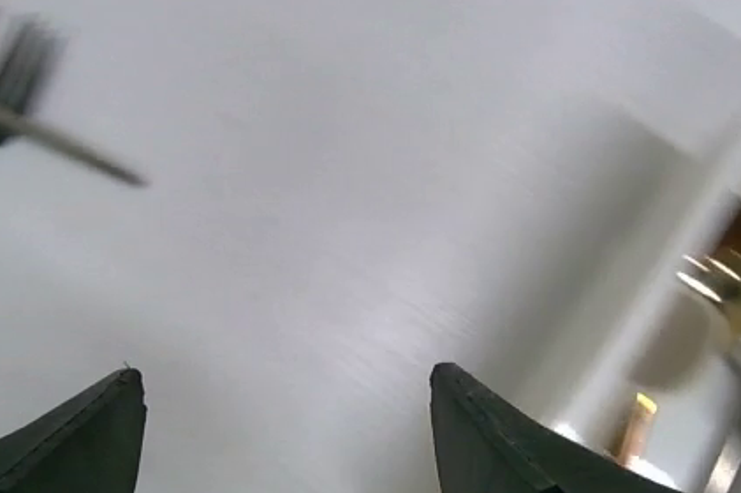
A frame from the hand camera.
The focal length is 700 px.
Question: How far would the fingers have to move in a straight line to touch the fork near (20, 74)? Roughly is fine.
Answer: approximately 24 centimeters

